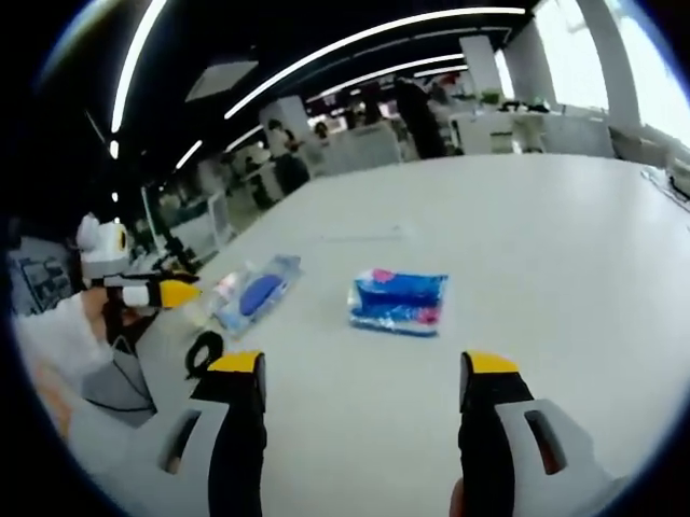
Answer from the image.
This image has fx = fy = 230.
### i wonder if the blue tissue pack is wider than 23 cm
no

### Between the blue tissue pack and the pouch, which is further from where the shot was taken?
the pouch

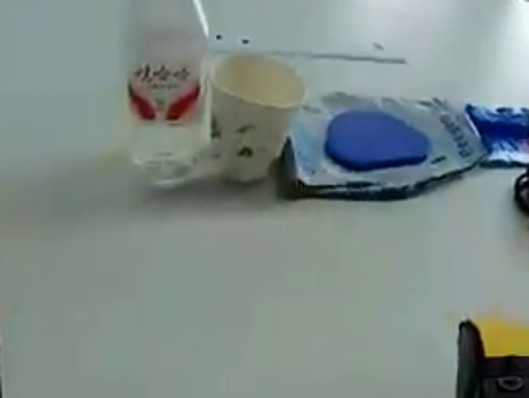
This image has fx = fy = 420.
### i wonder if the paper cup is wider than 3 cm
yes

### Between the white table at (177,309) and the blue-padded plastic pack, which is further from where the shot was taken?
the blue-padded plastic pack

